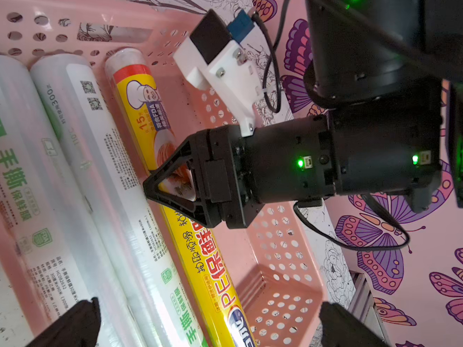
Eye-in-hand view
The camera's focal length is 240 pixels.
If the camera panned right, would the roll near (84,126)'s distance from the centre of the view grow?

yes

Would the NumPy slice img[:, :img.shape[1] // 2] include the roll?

yes

